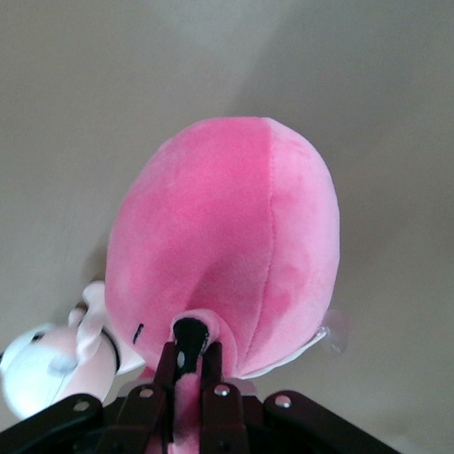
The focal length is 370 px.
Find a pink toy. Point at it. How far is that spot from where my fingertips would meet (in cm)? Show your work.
Where the fingertips would meet: at (192, 361), depth ≈ 16.4 cm
Pink toy: at (224, 240), depth ≈ 16.1 cm
Forward = object depth − fingertip depth = 16.1 − 16.4 = -0.3 cm
Right of the fingertips ≈ 1.4 cm
Down from the fingertips ≈ -5.4 cm
Total distance = √(forward² + right² + down²) = √((-0.3)² + 1.4² + (-5.4)²) = 5.6 cm
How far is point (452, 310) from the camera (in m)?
0.50
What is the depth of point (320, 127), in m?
0.41
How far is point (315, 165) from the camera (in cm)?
18.1
